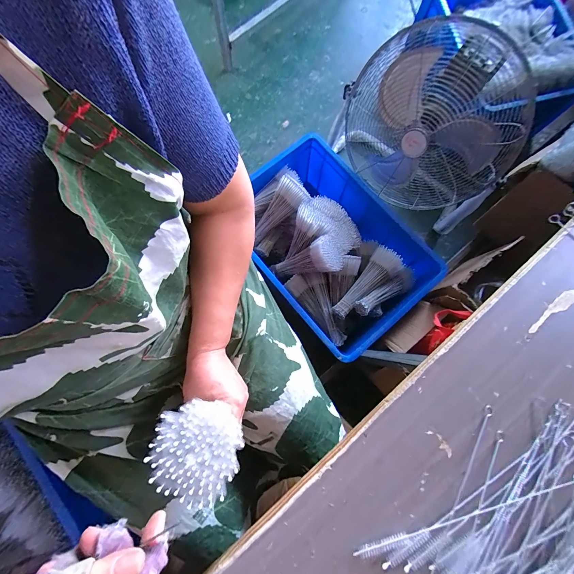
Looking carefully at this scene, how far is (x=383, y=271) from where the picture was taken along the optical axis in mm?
774

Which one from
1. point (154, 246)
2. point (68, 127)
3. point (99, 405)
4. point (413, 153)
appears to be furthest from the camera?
point (413, 153)

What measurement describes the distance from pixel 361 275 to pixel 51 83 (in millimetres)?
745

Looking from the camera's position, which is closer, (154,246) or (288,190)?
(154,246)

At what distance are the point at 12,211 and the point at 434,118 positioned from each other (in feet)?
2.891

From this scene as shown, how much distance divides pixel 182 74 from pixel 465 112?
2.411ft

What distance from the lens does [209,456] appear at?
0.241 metres

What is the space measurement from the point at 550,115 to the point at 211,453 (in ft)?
4.126

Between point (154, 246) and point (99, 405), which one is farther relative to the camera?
point (99, 405)

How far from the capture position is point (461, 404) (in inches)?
11.56

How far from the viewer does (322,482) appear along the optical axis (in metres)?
0.283

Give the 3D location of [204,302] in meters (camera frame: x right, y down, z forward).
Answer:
(-0.097, 0.018, 0.316)

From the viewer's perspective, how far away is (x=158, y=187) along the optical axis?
0.622 feet

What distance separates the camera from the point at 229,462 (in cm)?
24.3

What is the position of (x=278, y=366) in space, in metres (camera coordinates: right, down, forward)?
(-0.012, 0.114, 0.387)

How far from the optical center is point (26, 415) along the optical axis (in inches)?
12.21

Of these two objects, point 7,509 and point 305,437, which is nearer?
point 305,437

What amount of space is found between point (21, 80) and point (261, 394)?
36.1cm

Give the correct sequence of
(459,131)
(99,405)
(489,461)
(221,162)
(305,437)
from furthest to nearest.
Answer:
(459,131), (305,437), (99,405), (489,461), (221,162)

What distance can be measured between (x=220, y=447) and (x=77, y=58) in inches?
11.16

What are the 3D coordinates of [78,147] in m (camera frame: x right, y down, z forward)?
(-0.114, -0.076, 0.147)

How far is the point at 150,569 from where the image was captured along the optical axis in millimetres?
180

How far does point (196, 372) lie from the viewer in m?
0.313
